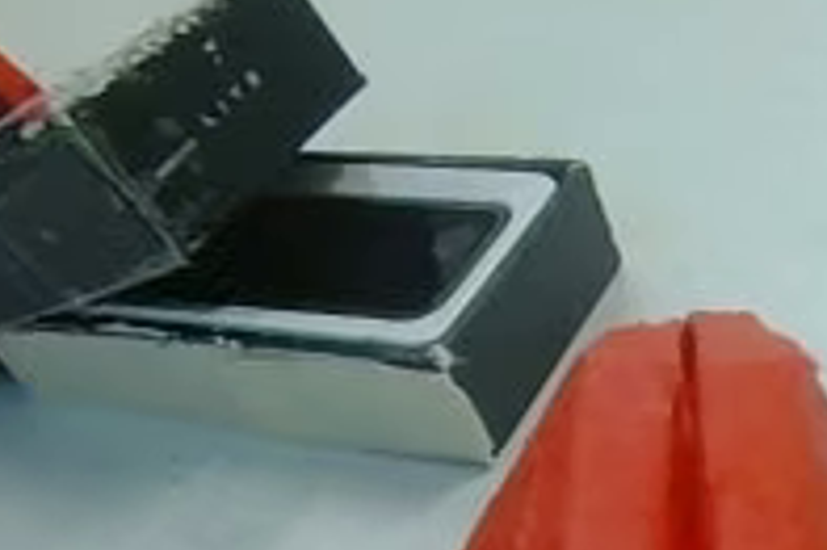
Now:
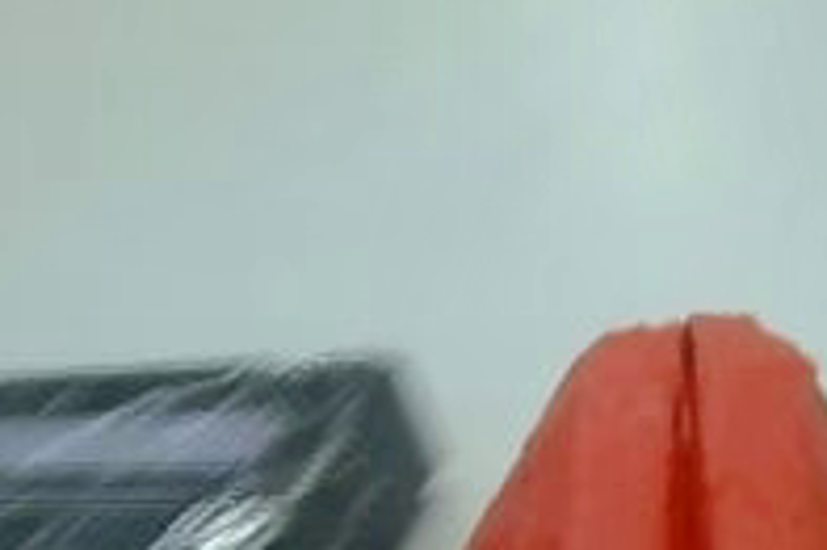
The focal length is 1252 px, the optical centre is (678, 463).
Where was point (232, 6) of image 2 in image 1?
out of view
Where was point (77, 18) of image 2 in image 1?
out of view
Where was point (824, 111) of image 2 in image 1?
out of view
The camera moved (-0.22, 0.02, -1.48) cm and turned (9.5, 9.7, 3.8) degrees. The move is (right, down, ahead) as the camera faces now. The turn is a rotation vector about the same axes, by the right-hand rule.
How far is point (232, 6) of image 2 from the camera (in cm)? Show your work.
Match in image 1: out of view, so can't triangulate
Depth by eye ≈ 48.4 cm
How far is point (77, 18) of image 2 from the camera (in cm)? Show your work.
Match in image 1: out of view, so can't triangulate
Depth by eye ≈ 51.5 cm
